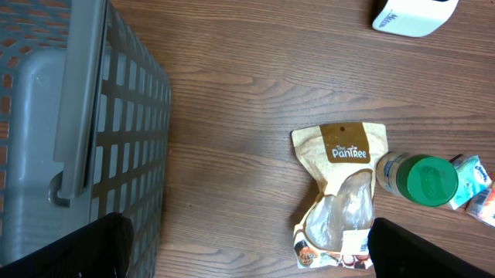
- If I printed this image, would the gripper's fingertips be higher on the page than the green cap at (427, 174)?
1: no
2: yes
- 1: no
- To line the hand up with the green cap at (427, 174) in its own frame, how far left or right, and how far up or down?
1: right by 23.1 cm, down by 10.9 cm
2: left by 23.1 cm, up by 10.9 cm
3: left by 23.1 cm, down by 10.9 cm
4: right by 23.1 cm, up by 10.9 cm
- 1: right by 23.1 cm, down by 10.9 cm
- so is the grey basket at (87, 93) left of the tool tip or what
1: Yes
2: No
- 1: Yes
